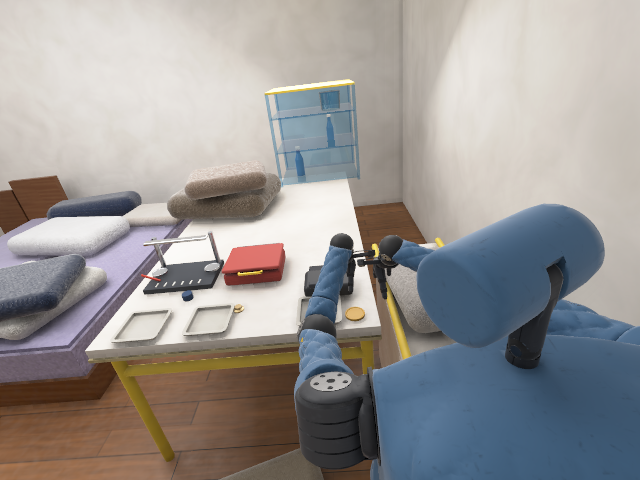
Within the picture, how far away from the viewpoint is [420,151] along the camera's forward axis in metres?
3.15

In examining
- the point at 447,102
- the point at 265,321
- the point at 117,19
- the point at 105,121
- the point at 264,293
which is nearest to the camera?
the point at 265,321

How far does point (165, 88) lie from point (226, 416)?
333.2 cm

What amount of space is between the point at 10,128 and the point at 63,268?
288.2 cm

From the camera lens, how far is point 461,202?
2.26 meters

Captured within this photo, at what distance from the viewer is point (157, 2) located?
10.714 ft

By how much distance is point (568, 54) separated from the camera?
3.786 feet

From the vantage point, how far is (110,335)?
1323 millimetres

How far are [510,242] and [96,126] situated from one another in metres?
4.56

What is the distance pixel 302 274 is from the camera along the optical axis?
155.6 cm

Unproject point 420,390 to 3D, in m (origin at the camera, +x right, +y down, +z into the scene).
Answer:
(0.124, 0.185, 0.417)

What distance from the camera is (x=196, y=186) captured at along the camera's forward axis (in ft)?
6.80

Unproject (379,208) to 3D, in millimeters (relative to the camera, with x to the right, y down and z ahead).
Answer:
(720, -381, 4102)

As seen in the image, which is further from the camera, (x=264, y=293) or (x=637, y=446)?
(x=264, y=293)

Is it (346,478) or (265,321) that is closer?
(265,321)

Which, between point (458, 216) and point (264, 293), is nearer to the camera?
point (264, 293)

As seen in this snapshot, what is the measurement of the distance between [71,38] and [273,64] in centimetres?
202.9

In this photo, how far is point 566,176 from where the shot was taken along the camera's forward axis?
1.22 metres

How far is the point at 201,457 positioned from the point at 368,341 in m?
1.08

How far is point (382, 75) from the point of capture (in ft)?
11.66

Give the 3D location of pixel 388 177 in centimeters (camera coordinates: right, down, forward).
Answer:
(82.1, -74.9, 406.1)

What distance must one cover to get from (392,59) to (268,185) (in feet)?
7.15

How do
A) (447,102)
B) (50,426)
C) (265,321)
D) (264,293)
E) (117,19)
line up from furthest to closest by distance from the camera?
1. (117,19)
2. (447,102)
3. (50,426)
4. (264,293)
5. (265,321)
